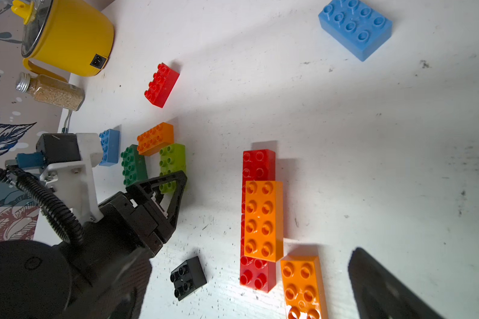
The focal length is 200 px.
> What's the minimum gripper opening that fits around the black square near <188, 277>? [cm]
3.8 cm
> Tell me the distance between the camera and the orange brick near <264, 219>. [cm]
18.4 cm
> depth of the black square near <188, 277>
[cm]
23.9 cm
